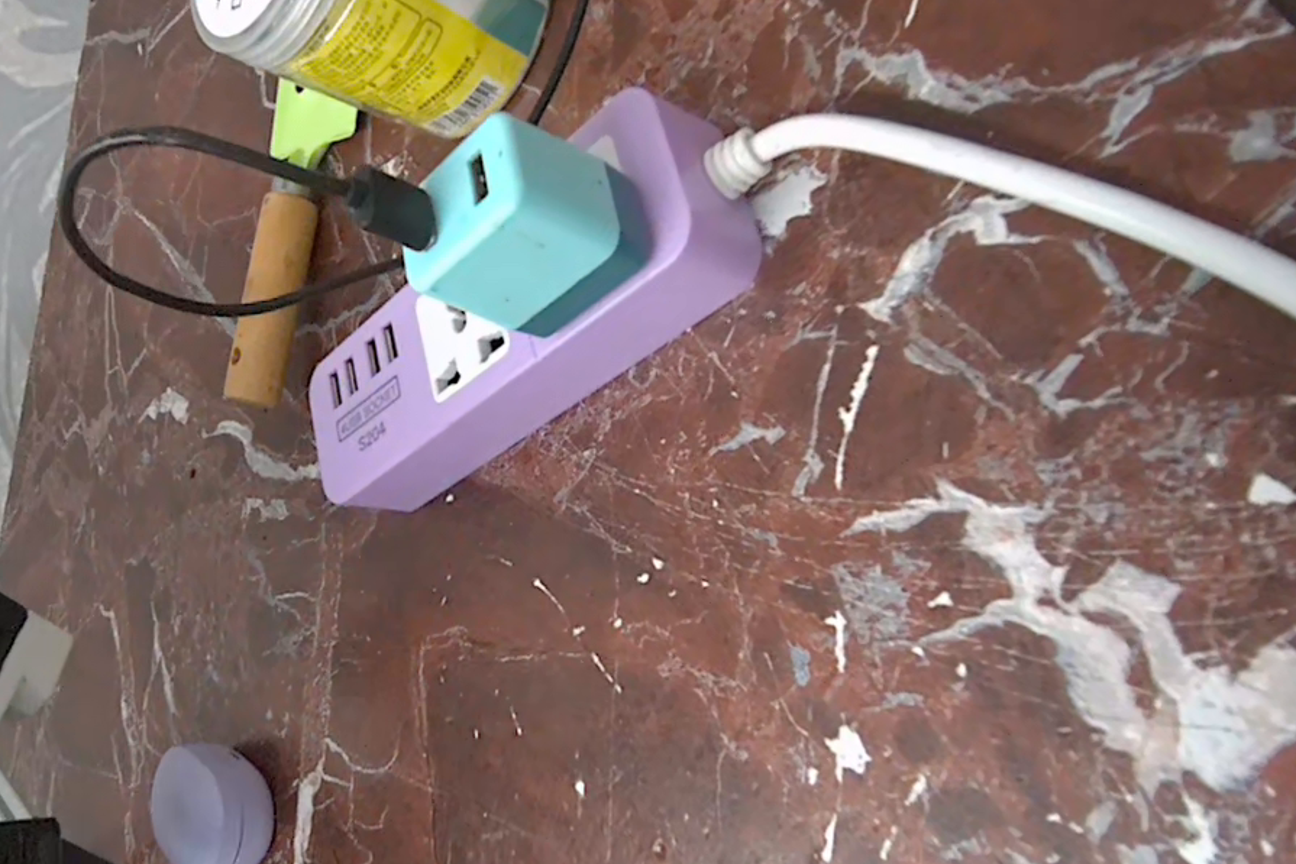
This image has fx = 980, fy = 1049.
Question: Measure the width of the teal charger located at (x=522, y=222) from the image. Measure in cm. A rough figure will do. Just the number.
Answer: 5

